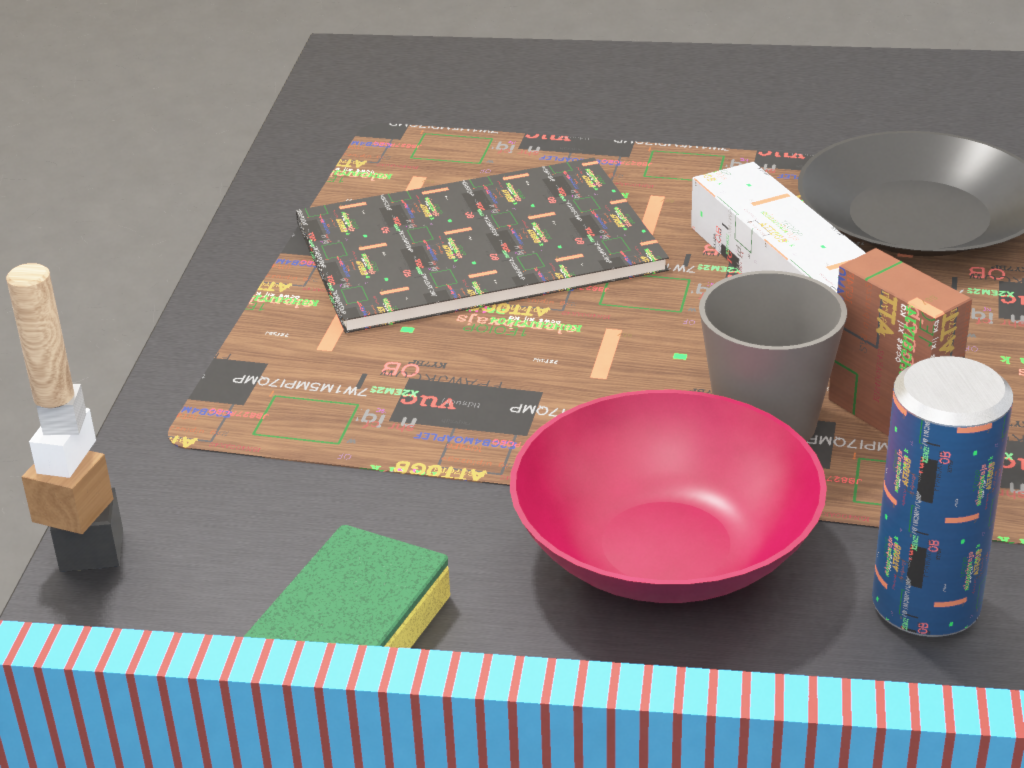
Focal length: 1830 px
Input: Need depth of pixel (450, 245) from the camera.
Output: Roughly 1185 mm
Input: Tell me how far it is between the cup at (773, 322) and the sponge at (360, 593).
Output: Roughly 298 mm
Input: What depth would a depth sensor at the camera report for the cup at (773, 322)?
Output: Roughly 1030 mm
Input: I'm wondering how far the box at (891, 331) is from the block at (69, 495).
Output: Roughly 439 mm
Input: Identify whichever of pixel (979, 51) and the sponge at (360, 593) lies farther from the camera.
Output: Pixel (979, 51)
Input: Would the box at (891, 331) be more than 2000 mm from the camera in this shot? Return a boolean.
Output: False
Input: Pixel (116, 231) vs pixel (859, 416), which is nearer the lens?
Output: Pixel (859, 416)
Input: Pixel (165, 43) and pixel (1006, 424): distance?
Output: Roughly 2512 mm
